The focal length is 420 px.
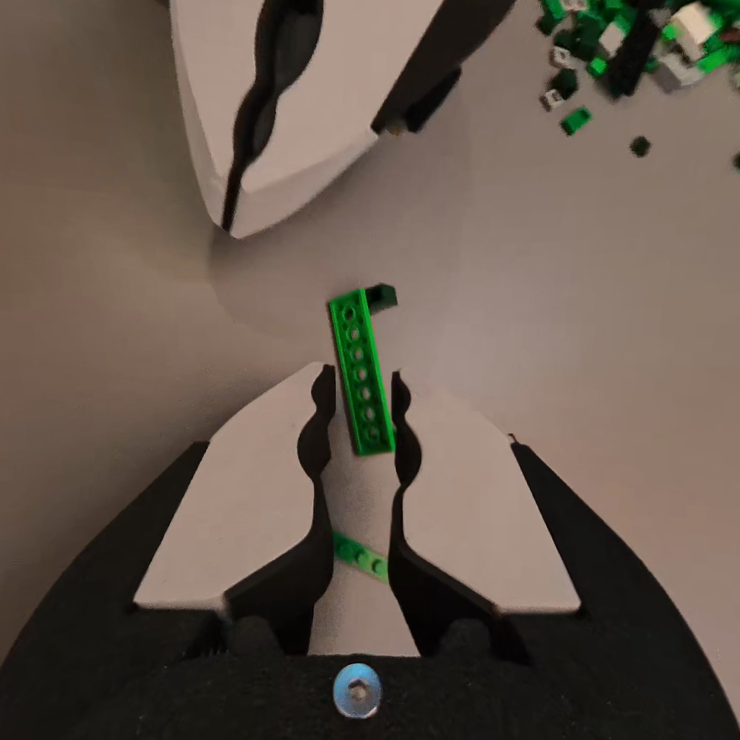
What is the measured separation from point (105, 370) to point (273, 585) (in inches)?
4.72

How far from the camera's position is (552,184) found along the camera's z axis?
21.8cm

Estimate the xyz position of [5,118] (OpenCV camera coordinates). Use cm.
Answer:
(-12.8, -8.7, 15.1)

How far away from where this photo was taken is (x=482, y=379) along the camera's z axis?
190 millimetres

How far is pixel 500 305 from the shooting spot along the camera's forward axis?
0.199m

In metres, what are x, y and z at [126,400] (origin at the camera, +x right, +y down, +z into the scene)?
(-0.088, 0.012, 0.147)

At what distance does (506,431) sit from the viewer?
189 millimetres

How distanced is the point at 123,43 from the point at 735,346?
12.75 inches

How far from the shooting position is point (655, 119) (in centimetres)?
24.6

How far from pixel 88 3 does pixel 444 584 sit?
231mm

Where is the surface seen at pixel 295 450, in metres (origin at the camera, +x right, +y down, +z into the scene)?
(-0.016, 0.018, 0.089)

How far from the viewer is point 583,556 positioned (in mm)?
68

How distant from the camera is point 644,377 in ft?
0.709

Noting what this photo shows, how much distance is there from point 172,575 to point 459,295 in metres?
0.162

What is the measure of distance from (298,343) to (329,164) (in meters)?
0.068

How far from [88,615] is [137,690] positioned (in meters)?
0.018

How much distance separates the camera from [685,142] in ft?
0.820

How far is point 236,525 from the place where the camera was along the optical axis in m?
0.071
